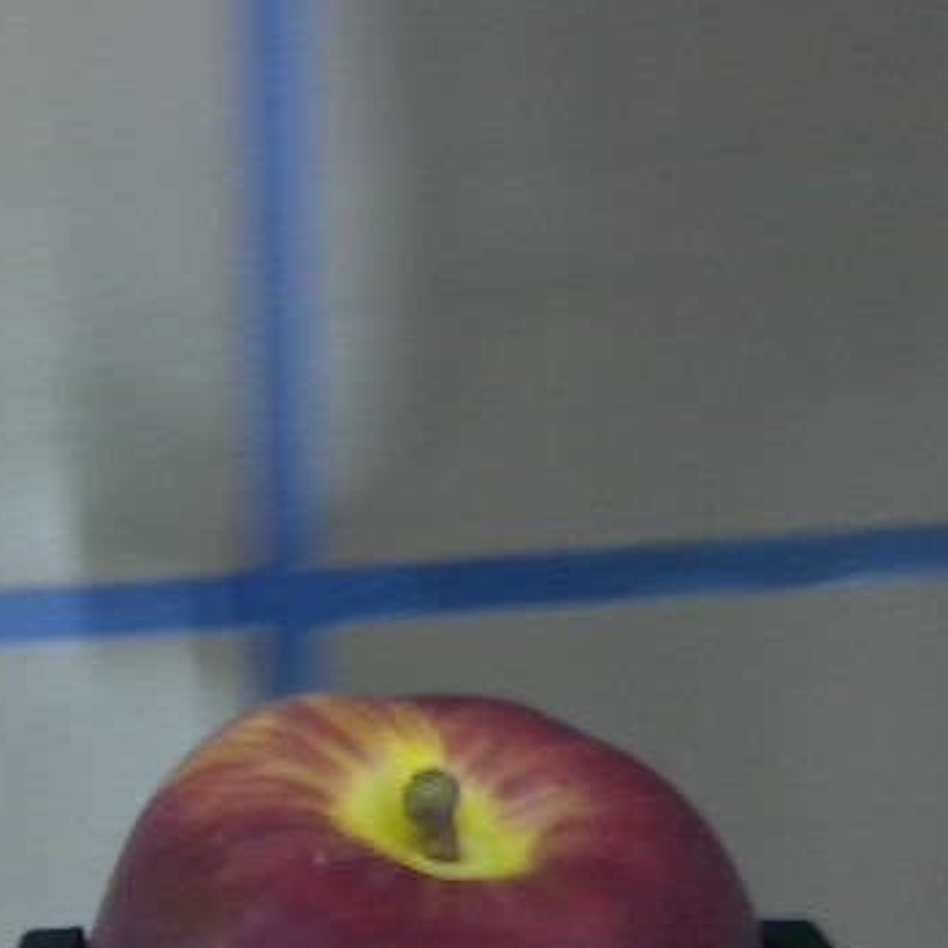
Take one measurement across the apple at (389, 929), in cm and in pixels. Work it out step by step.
Physical span: about 7.6 cm
Endpoints: (93, 929), (757, 929)
Span in pixels = 757 - 93 = 664 px
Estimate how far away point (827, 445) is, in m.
0.22
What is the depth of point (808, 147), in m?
0.21
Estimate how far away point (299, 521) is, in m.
0.22
